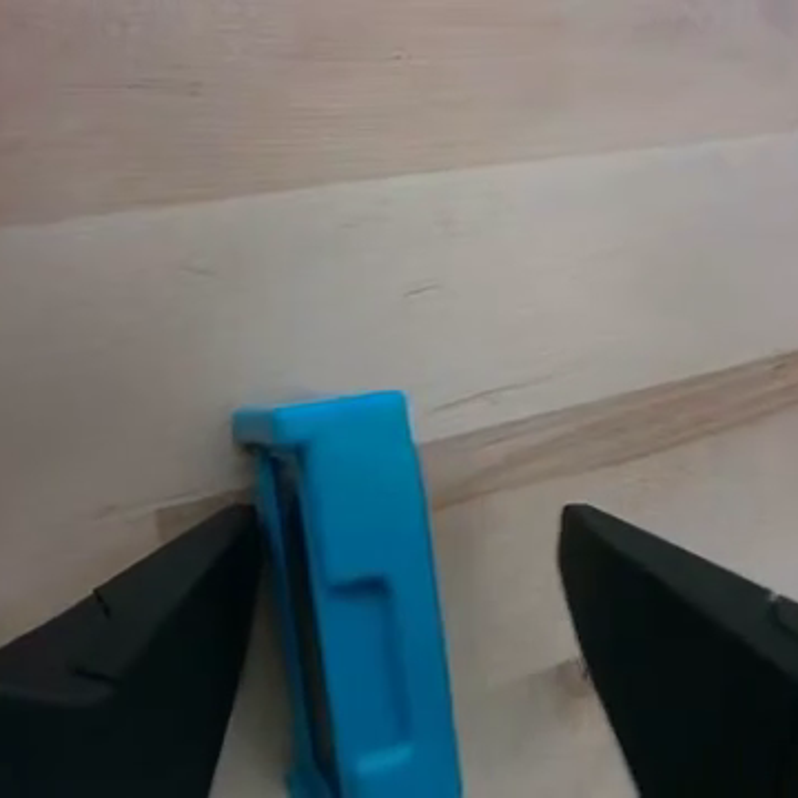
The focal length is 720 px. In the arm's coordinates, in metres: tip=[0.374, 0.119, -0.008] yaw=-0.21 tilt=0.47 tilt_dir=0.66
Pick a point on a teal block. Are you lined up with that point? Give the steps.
Teal block: pixel (351, 586)
Where the gripper would land: (394, 523)
Error right in the image ≈ -0.014 m
Error up in the image ≈ -0.004 m
Image right, in the arm's axes = (cos(yaw), sin(yaw)) = (cos(-0.21), sin(-0.21)) = (0.978, -0.208)
Image up, in the arm's axes = (-sin(yaw), cos(yaw)) = (0.208, 0.978)
Move = error right × image right + error up × image up = -0.014 × (0.978, -0.208) + (-0.004) × (0.208, 0.978) = (-0.015, -0.001) m
Target = tip + move = (0.374, 0.119) + (-0.015, -0.001) = (0.359, 0.118) m
Length of the move = √((-0.015)² + (-0.001)²) = 0.015 m
Lined up (within 0.02 m)? 0.015 < 0.02, so yes
